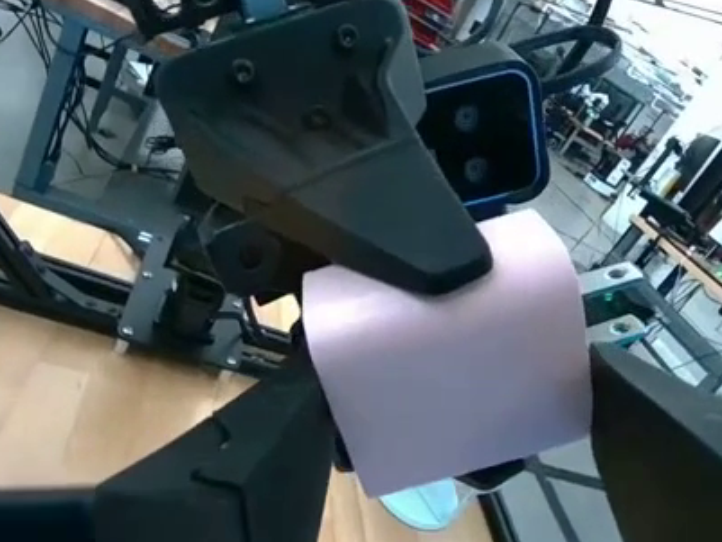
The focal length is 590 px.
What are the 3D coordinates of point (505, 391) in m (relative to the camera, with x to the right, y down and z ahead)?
(0.023, 0.019, 0.091)

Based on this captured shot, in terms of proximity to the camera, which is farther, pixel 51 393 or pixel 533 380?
pixel 51 393

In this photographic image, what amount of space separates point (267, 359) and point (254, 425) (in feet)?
2.015

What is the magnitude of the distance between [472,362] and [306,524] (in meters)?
0.034

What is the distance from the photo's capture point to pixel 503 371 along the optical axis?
0.090m

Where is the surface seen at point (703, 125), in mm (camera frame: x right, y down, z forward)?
(2874, -1226, 4668)

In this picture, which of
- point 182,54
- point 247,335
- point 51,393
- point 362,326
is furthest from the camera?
point 247,335

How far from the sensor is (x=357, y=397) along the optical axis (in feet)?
0.300

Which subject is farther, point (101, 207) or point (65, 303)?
point (101, 207)

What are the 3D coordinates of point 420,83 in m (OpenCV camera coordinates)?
(0.014, -0.044, 0.136)

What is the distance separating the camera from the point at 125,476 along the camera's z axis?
6.5cm

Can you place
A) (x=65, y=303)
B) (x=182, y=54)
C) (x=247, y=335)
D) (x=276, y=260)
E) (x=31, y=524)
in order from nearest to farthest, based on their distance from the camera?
1. (x=31, y=524)
2. (x=182, y=54)
3. (x=276, y=260)
4. (x=65, y=303)
5. (x=247, y=335)

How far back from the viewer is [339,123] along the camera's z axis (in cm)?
12.6

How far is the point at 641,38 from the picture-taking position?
5.385 meters

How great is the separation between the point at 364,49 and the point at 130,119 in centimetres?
297.4

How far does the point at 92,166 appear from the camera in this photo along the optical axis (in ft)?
7.620

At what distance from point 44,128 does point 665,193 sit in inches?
150.17

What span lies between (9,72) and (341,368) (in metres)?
3.283

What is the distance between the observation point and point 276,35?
123 millimetres

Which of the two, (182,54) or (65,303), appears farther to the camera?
(65,303)

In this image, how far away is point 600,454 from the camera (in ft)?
0.304

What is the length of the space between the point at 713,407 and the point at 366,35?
100mm

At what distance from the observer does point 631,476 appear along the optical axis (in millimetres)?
82
